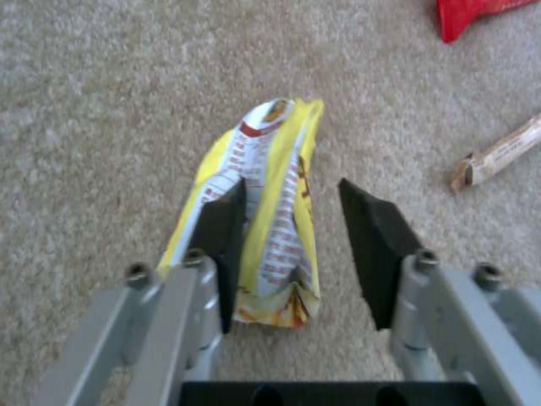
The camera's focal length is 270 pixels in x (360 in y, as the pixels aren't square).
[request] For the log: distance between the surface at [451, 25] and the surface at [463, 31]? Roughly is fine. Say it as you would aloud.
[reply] Two centimetres
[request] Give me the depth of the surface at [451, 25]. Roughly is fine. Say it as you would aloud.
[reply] Twenty-three centimetres
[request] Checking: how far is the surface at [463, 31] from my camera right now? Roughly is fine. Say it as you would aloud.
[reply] Twenty-four centimetres
